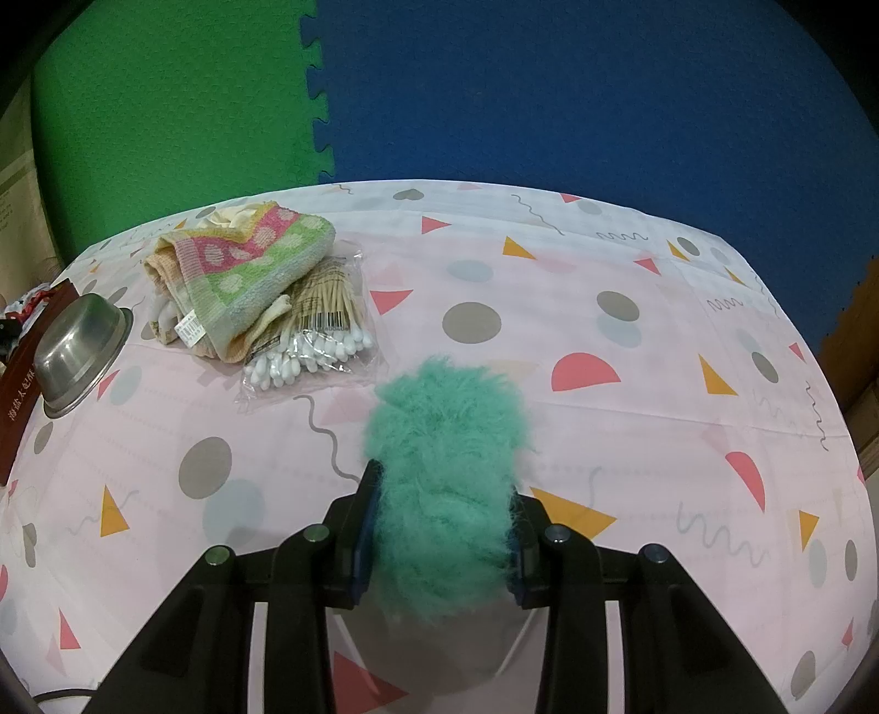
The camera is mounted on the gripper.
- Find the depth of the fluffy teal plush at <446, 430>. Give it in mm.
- around 108mm
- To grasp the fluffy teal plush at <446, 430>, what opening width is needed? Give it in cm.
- around 4cm
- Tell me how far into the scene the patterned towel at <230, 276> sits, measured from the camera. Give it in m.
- around 0.14m
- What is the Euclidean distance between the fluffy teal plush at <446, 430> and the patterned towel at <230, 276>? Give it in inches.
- around 5in
